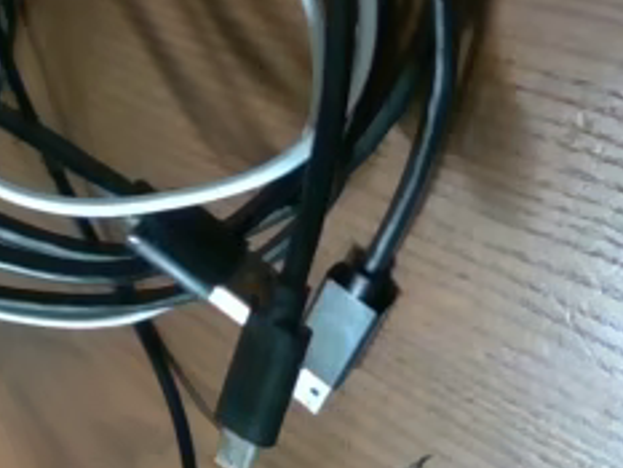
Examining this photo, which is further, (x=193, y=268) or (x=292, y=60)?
(x=292, y=60)

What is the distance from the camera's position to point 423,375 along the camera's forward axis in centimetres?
18.5

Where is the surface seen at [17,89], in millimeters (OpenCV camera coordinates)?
(-86, -42, 249)

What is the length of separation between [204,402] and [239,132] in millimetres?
90

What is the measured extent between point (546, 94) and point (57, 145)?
10.1 centimetres

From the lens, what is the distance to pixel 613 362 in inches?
6.04

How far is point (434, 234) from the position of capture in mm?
169

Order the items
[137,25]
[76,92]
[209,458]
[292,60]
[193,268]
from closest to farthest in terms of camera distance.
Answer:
[193,268] → [292,60] → [137,25] → [76,92] → [209,458]

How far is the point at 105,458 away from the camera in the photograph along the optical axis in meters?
0.311

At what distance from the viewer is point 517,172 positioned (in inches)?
5.98

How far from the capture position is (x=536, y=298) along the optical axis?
0.522 ft

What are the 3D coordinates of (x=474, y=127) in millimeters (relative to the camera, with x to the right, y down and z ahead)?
(28, -19, 155)

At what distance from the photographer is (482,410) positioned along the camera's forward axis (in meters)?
0.178

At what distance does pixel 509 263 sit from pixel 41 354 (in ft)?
0.690

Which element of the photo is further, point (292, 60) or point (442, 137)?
point (292, 60)

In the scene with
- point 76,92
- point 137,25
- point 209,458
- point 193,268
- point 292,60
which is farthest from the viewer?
point 209,458

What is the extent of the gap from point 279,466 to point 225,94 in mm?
103

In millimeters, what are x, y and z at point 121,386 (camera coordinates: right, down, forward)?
(-63, 50, 281)

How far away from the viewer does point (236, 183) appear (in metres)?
0.155

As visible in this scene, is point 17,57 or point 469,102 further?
point 17,57

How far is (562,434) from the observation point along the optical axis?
0.546 feet

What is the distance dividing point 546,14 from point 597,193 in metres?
0.030
